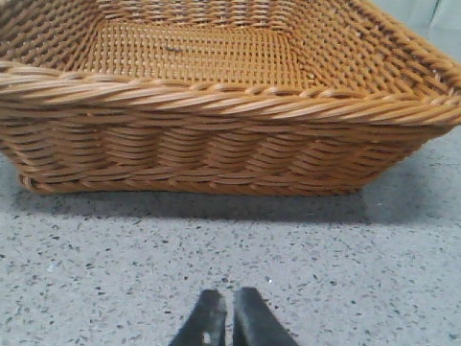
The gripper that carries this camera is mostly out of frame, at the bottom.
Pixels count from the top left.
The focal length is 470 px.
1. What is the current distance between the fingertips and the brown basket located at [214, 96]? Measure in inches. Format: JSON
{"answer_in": 3.7}
